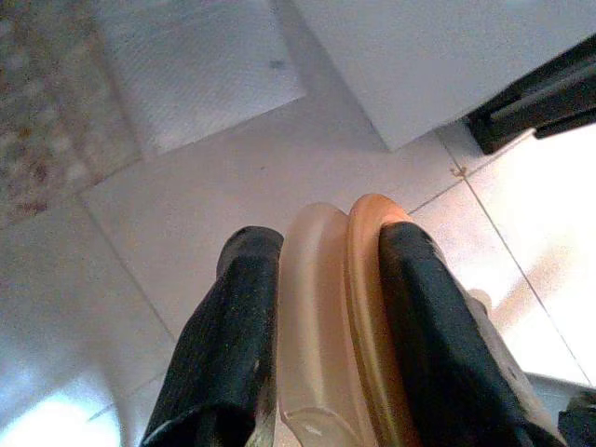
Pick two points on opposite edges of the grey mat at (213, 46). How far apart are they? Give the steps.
Physical span ≈ 29.3 cm
Edge pixels: (118, 82), (278, 23)
Apparent span = √((278 − 118)² + (82 − 23)²) = 171 px
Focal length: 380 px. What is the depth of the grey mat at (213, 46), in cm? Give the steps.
Distance = focal length × physical span ÷ apparent span = 380 × 29.3 ÷ 171 = 65.1 cm
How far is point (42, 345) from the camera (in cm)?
62.2
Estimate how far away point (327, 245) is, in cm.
8.5
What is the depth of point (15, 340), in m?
0.620
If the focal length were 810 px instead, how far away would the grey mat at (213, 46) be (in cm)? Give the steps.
Distance = focal length × physical span ÷ apparent span = 810 × 29.3 ÷ 171 = 138.8 cm
